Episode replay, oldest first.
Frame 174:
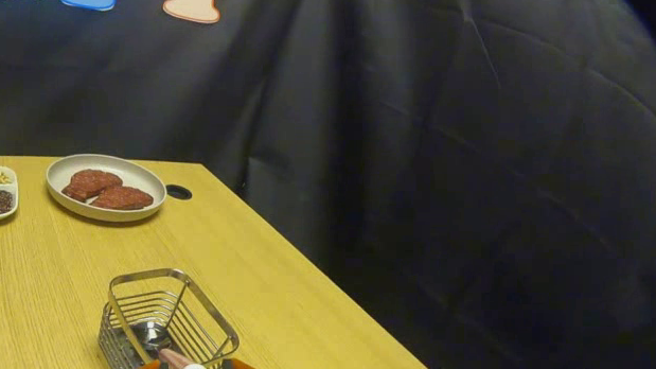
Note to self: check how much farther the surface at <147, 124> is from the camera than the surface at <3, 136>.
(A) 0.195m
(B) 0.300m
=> B
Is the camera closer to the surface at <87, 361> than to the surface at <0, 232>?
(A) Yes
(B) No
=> A
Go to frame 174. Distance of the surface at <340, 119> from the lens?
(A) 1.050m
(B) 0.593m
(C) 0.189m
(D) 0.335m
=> A
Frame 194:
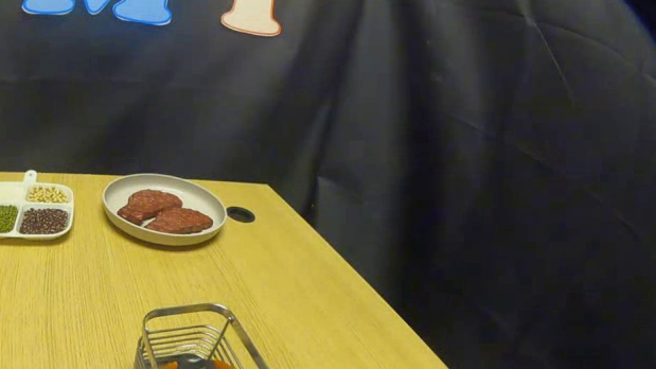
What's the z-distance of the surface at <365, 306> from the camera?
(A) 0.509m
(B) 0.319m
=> A
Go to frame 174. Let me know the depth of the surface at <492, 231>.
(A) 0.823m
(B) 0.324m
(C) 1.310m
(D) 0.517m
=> A
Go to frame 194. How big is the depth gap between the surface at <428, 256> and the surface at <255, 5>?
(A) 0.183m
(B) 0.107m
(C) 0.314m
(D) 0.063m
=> A
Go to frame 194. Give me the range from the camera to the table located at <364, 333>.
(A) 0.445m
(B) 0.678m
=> A
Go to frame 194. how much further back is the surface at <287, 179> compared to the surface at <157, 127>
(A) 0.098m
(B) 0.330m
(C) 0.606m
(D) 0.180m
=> B
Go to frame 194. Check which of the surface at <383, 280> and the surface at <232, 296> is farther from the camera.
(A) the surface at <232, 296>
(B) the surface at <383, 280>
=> B
